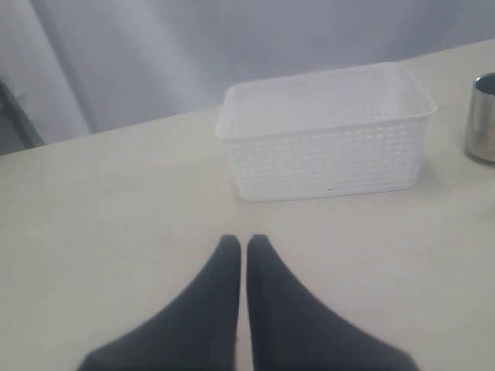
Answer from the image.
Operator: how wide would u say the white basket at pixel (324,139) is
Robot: 195 mm
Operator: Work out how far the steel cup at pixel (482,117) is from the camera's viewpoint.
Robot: 390 mm
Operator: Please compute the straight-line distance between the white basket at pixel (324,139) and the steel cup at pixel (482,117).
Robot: 166 mm
